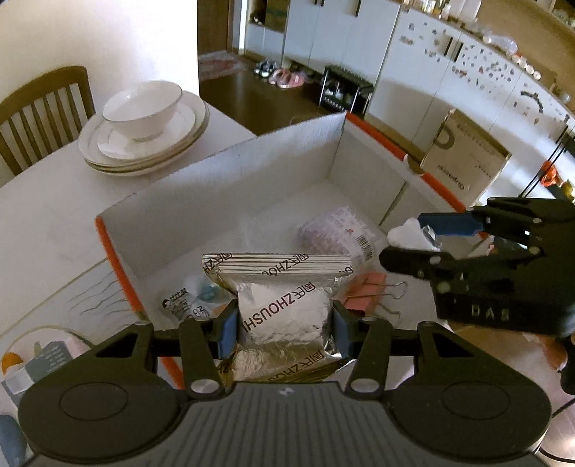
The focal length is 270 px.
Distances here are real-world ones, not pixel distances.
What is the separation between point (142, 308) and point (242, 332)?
0.215 ft

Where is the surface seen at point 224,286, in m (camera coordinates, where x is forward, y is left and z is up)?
(0.152, 0.036, -0.030)

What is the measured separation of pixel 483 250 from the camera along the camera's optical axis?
8.33 inches

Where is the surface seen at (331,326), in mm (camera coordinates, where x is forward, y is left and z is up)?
(134, -22, -47)

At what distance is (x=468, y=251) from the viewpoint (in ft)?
0.78

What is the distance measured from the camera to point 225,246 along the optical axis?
292 millimetres

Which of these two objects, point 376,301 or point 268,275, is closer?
point 268,275

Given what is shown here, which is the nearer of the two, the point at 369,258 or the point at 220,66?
the point at 369,258

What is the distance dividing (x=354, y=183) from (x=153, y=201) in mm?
239

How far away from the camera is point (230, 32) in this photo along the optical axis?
2328 millimetres

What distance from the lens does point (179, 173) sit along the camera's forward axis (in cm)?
20.3

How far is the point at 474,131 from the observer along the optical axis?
115.9 cm

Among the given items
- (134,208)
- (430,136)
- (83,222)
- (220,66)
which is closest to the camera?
(134,208)

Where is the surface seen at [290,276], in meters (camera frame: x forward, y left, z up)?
(0.150, -0.002, -0.024)

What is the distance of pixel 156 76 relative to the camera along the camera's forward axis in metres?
0.93

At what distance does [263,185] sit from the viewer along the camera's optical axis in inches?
11.46

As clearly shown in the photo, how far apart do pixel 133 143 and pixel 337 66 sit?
188.5 cm

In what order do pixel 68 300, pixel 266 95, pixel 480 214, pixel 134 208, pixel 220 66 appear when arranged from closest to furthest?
pixel 480 214
pixel 134 208
pixel 68 300
pixel 266 95
pixel 220 66

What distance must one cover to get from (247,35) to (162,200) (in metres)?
2.94

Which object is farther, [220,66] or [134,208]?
[220,66]

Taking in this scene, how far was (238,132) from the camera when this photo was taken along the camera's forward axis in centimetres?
41.7

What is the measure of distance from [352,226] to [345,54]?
6.463 ft

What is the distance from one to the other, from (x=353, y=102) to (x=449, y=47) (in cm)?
80.5
